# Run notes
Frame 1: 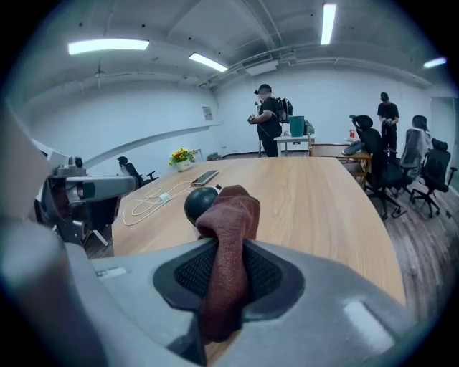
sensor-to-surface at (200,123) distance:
3.46 metres
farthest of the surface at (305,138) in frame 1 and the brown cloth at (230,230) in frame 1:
The surface at (305,138) in frame 1
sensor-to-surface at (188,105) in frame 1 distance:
2.96 metres
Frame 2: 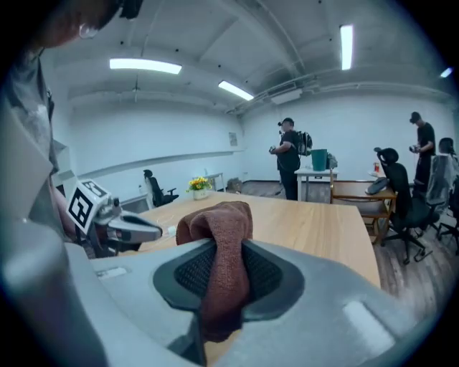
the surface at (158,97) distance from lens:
2.15 metres
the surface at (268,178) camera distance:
4.24 metres
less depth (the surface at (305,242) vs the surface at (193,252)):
The surface at (193,252)
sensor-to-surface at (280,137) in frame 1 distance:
1.52 metres
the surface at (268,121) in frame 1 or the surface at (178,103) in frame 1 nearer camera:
The surface at (268,121) in frame 1
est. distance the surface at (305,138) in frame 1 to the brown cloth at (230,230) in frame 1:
1.63 metres
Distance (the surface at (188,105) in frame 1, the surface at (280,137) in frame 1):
3.21 metres
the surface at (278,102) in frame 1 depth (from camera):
1.35 metres
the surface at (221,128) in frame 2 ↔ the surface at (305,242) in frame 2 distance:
4.23 metres
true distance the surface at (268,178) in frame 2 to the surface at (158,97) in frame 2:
4.59 metres
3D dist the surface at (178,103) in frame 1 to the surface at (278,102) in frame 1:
2.95 metres
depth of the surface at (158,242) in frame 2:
0.36 metres
